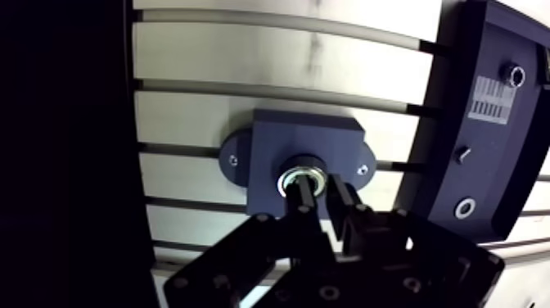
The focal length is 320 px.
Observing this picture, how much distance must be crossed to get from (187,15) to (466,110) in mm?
205

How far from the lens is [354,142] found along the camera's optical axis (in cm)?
20.4

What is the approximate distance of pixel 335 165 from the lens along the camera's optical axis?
0.695 feet

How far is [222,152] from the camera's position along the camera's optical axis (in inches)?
8.81

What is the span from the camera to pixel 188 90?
216 millimetres

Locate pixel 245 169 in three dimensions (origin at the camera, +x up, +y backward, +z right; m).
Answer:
(-0.009, -0.229, -0.012)

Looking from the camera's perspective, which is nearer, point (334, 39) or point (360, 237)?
point (360, 237)

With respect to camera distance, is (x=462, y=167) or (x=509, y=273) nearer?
(x=462, y=167)

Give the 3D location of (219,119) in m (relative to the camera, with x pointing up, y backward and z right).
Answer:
(0.027, -0.223, -0.031)

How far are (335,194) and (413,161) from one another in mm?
123

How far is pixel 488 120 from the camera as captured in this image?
21.5cm

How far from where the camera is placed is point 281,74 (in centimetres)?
20.7

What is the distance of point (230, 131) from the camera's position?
0.227m

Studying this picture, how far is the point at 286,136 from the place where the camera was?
0.661 feet

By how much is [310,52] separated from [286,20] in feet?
0.090

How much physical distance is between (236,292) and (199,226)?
17.0cm

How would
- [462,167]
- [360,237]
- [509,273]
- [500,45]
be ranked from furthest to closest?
1. [509,273]
2. [462,167]
3. [500,45]
4. [360,237]

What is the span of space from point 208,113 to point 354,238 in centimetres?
13.8

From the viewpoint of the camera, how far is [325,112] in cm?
22.1

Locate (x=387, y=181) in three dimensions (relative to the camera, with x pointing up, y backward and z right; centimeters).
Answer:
(-2.0, -24.8, 10.4)

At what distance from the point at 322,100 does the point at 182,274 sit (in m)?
0.164

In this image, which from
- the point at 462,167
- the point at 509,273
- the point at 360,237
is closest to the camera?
the point at 360,237
